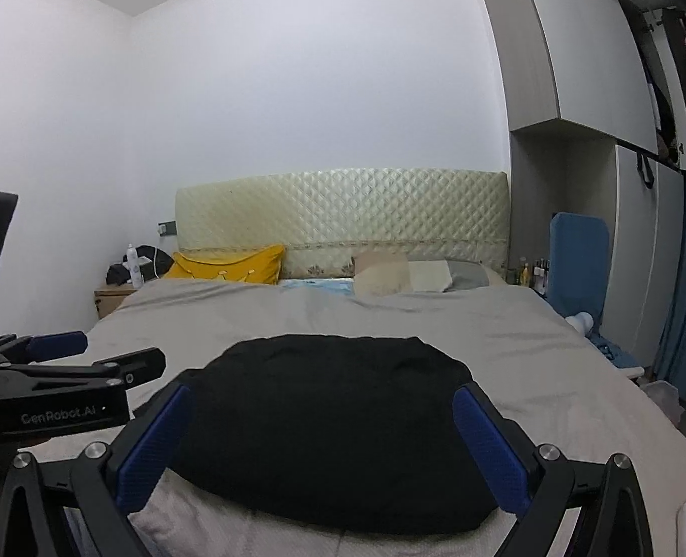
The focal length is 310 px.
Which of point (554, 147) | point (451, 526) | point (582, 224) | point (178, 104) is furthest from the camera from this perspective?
point (178, 104)

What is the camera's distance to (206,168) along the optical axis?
1489 mm

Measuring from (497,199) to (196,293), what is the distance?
4.666 ft

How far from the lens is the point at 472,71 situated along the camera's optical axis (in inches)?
48.26

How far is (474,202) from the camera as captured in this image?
4.394 ft

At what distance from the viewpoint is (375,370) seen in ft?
1.434

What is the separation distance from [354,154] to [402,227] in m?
0.425

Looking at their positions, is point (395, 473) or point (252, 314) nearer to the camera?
point (395, 473)

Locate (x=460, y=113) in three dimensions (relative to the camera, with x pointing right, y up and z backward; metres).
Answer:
(0.595, 0.831, -1.306)

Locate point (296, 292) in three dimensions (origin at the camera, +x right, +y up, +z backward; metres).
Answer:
(-0.168, -0.050, -1.112)

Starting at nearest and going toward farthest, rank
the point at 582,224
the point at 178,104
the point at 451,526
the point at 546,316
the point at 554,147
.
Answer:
1. the point at 451,526
2. the point at 546,316
3. the point at 582,224
4. the point at 554,147
5. the point at 178,104

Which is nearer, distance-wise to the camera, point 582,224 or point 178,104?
point 582,224

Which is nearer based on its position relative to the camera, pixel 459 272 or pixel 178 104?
pixel 459 272

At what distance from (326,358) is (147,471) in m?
0.403

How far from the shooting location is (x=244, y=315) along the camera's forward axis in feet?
3.250

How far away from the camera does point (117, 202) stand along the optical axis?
149.6 cm

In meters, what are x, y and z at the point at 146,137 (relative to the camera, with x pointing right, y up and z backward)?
(-1.167, 0.884, -1.448)

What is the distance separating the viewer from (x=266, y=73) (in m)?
1.322

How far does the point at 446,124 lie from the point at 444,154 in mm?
163

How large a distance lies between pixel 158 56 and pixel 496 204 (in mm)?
2132

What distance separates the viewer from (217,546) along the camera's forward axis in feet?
0.849

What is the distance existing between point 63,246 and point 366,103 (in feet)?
5.581

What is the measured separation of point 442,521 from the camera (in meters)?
0.251
